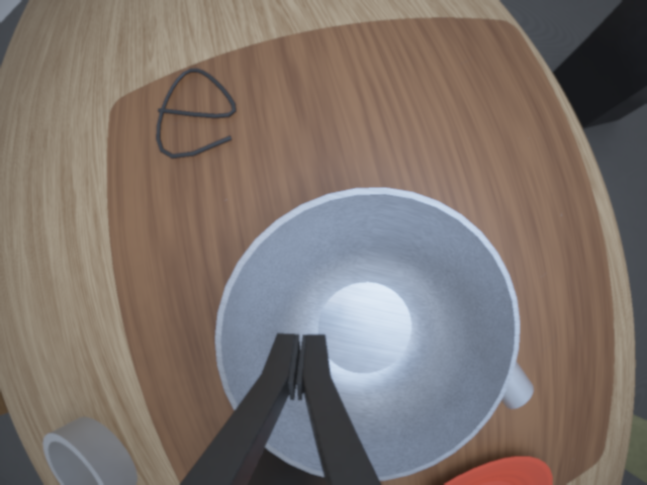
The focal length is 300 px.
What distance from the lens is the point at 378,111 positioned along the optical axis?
0.21 metres

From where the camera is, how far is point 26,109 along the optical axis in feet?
0.78

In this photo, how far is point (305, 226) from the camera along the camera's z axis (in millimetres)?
157

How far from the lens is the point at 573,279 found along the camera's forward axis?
0.19m

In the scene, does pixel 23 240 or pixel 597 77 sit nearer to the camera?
pixel 23 240

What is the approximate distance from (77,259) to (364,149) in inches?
10.58

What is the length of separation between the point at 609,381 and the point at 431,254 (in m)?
0.25

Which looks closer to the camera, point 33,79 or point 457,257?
point 457,257

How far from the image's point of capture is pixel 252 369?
15.7 cm

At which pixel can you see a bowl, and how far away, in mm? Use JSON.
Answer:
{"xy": [381, 321], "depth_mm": 190}

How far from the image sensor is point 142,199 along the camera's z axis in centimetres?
21.1

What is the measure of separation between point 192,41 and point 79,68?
0.569 feet

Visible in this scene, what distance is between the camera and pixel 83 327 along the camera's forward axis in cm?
20.4

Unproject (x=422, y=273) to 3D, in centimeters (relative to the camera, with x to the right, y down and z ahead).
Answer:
(6.2, 2.0, 18.2)

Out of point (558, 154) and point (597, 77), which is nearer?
point (558, 154)

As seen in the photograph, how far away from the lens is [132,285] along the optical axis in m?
0.20

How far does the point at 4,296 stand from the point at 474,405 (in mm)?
488

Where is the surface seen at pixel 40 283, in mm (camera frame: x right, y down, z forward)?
(-294, 43, 211)
